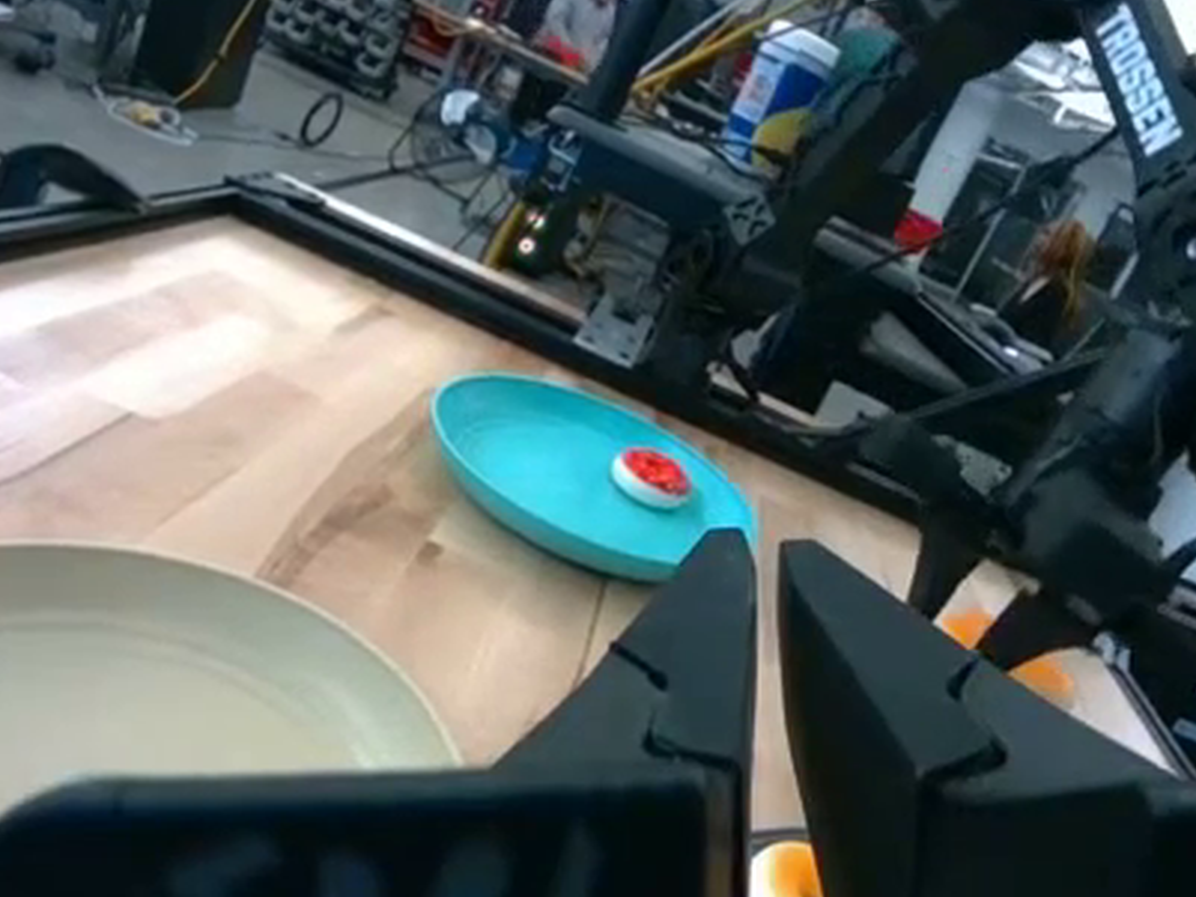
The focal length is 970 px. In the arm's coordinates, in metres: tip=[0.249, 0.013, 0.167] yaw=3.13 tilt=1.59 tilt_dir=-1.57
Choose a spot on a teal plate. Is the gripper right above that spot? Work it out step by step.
Teal plate: pixel (532, 439)
Spot straight below the gripper: below the picture
Gap right in the picture ≈ -0.033 m
Gap up in the picture ≈ 0.376 m
Picture right, in the arm's axes = (cos(yaw), sin(yaw)) = (cos(3.13), sin(3.13)) = (-1.000, 0.012)
Picture up, in the arm's axes = (-sin(yaw), cos(yaw)) = (-0.012, -1.000)
Move = gap right × picture right + gap up × picture up = -0.033 × (-1.000, 0.012) + 0.376 × (-0.012, -1.000) = (0.028, -0.376) m
Target = tip + move = (0.249, 0.013) + (0.028, -0.376) = (0.277, -0.363) m
Distance to move = √(0.028² + (-0.376)²) = 0.377 m
Lined up (within 0.02 m)? 0.377 ≥ 0.02, so no
